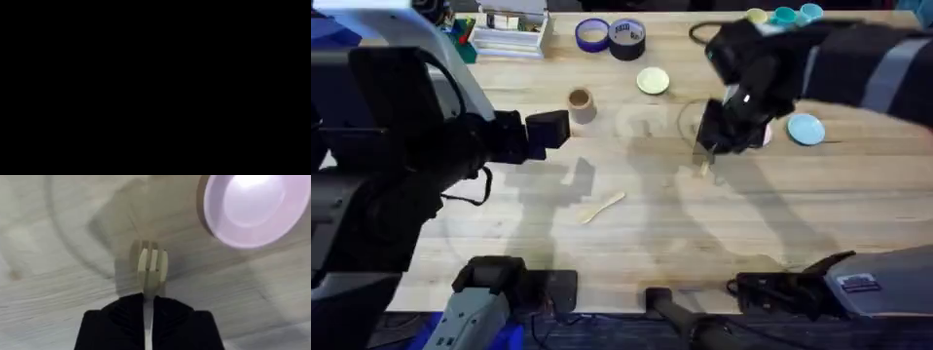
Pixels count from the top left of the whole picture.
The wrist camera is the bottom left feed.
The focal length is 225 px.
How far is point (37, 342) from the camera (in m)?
0.263
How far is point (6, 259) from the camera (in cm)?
21.4
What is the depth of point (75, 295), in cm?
23.1
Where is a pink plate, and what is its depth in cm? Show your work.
Location: (256, 206)
Endpoints: (203, 211), (304, 211)
Apparent span = 304 − 203 = 101 px
Actual span ≈ 7.9 cm
Distance from the camera = focal length × actual span / apparent span = 225 × 7.9 / 101 = 17.6 cm
